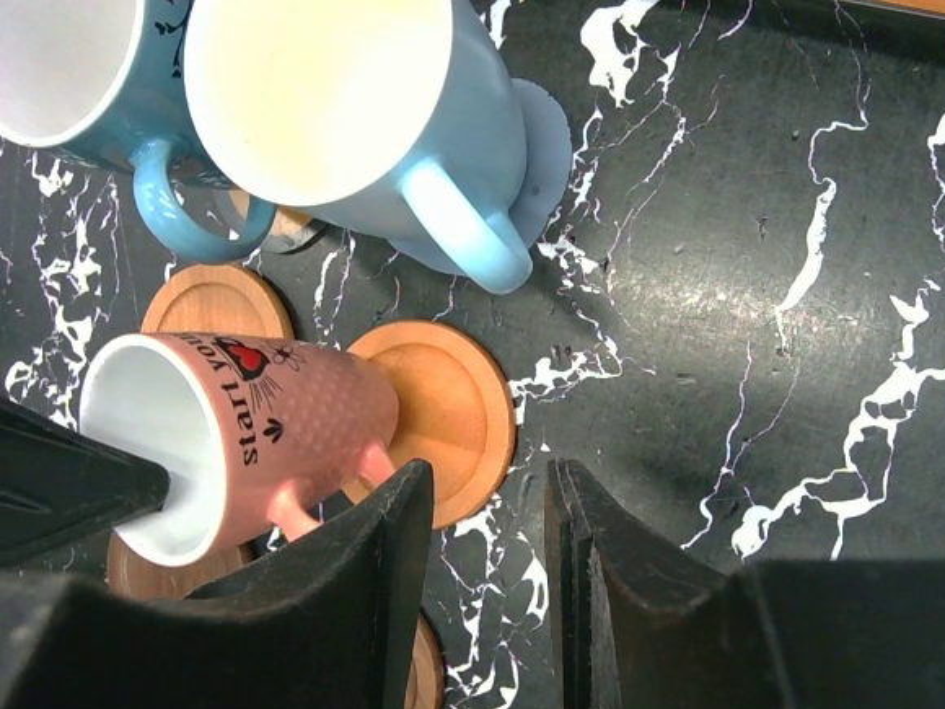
### Which side of the light blue cup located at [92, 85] do I put my fingers on to slide it closer to the gripper, right or left, in the camera view?
Options: left | right
left

### Would the light blue cup appear on the left or right if this photo were shown unmirrored?
Options: right | left
left

